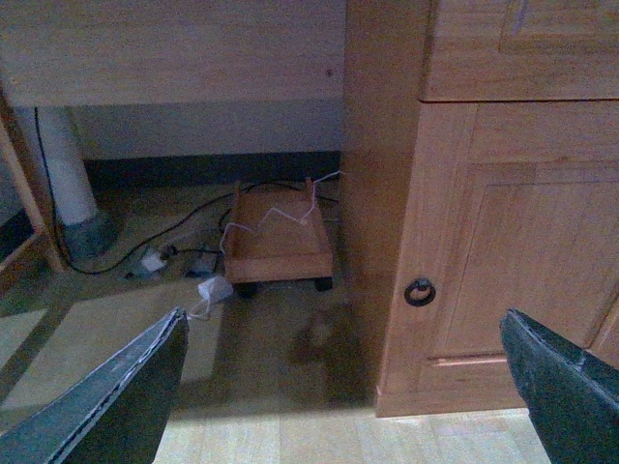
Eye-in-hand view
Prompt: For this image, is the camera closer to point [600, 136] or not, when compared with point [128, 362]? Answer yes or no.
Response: no

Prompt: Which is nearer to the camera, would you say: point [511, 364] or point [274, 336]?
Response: point [511, 364]

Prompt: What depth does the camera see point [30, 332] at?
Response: 85.4 centimetres

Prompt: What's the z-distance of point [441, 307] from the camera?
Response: 53.6 centimetres

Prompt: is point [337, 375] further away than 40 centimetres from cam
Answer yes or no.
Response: yes

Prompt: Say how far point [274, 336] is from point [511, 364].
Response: 77.9 centimetres

